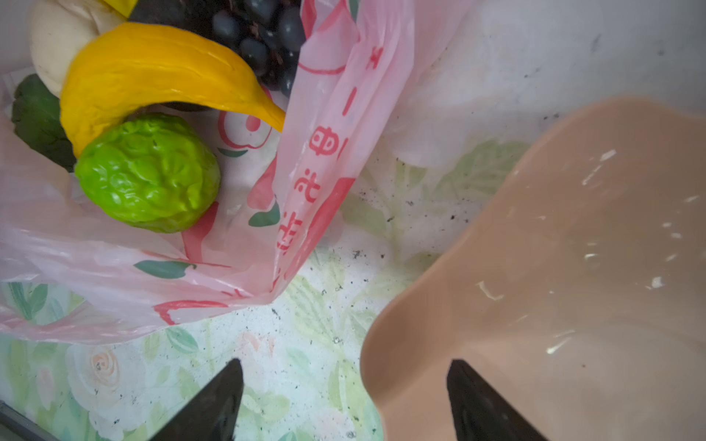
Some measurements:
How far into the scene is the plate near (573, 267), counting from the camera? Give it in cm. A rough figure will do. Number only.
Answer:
11
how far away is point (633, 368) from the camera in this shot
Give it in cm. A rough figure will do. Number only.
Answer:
12
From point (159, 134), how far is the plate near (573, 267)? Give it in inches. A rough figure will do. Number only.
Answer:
9
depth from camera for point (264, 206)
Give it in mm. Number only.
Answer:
160
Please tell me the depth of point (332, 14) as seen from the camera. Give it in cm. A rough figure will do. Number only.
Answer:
10
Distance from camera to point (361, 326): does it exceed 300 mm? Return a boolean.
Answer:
False
